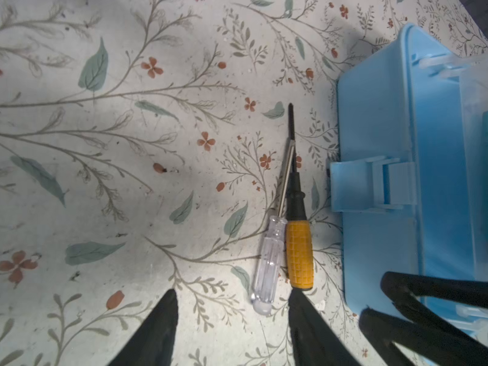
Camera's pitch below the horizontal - 61°
